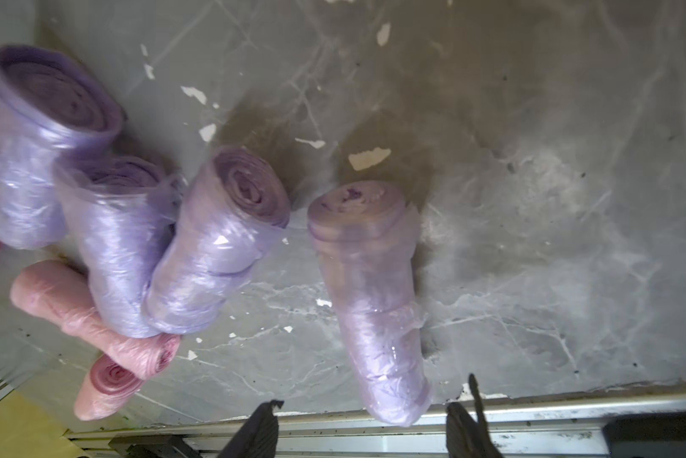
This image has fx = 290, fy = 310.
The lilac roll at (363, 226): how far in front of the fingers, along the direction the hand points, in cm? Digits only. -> 2.0
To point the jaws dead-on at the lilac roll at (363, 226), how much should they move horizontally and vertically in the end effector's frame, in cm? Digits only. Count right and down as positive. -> 0.2, -5.6
